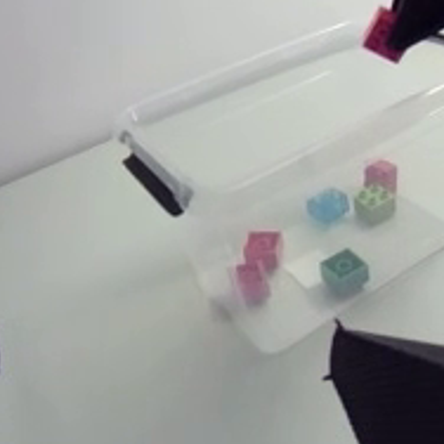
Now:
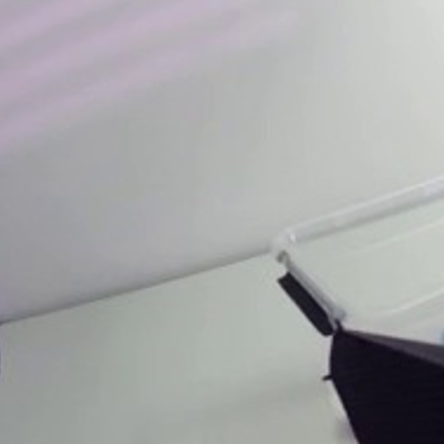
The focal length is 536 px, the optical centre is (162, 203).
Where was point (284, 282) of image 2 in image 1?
[129, 164]
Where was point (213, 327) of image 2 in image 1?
[73, 216]
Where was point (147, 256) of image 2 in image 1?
[1, 152]
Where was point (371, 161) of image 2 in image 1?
[223, 33]
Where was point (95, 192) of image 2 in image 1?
out of view
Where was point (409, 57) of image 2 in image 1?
out of view
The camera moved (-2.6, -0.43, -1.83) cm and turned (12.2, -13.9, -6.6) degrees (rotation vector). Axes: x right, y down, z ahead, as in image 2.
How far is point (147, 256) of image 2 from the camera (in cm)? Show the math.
Match in image 1: (1, 152)
Lens distortion: too large to triangulate
Depth: about 88.1 cm
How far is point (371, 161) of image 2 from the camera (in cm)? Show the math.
Match in image 1: (223, 33)
Lens distortion: too large to triangulate
Depth: about 86.0 cm
